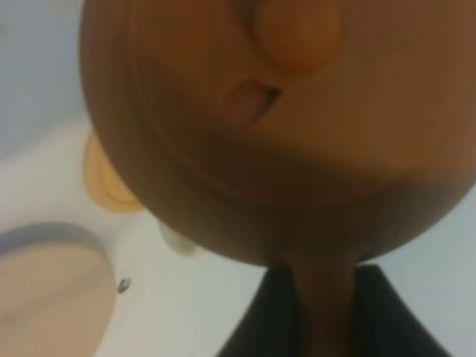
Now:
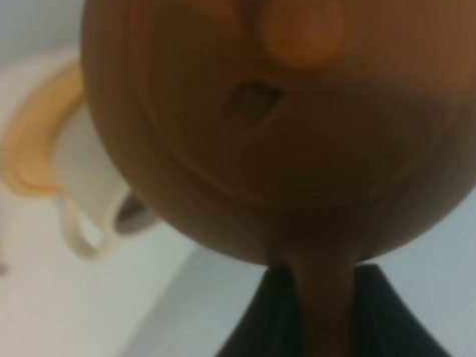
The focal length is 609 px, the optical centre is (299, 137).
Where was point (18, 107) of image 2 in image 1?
[88, 133]
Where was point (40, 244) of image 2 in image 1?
[155, 255]
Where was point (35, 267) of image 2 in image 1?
[158, 277]
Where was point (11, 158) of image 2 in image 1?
[98, 181]
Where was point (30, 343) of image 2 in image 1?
[179, 349]
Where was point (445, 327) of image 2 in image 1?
out of view
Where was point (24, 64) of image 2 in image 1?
[80, 93]
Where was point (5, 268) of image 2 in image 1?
[130, 283]
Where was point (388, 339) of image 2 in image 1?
on the gripper
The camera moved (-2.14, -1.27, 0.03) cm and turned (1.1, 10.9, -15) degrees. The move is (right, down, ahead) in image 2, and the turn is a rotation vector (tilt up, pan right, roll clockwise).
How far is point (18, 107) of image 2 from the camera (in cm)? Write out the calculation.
In image 1: (88, 133)
Lens distortion: small
Without the rotation = (88, 133) rotated by (-1.1, -10.9, 15) degrees = (-43, 69)
Shift in x = -43 - 18 = -61 px
Pixels from centre = -43 - 299 = -342 px
Depth = (focal length * move right - pixels from centre * move ahead) / shift = (609 * (-2.14) - (-342) * 0.03) / (-61) = (-1303.26 - (-10.26)) / (-61) = -1293 / (-61) = 21.2 cm
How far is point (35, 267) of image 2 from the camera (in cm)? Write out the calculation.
In image 1: (158, 277)
Lens distortion: small
Without the rotation = (158, 277) rotated by (-1.1, -10.9, 15) degrees = (-8, 239)
Shift in x = -8 - 35 = -43 px
Pixels from centre = -8 - 299 = -307 px
Depth = (focal length * move right - pixels from centre * move ahead) / shift = (609 * (-2.14) - (-307) * 0.03) / (-43) = (-1303.26 - (-9.21)) / (-43) = -1294.05 / (-43) = 30.1 cm
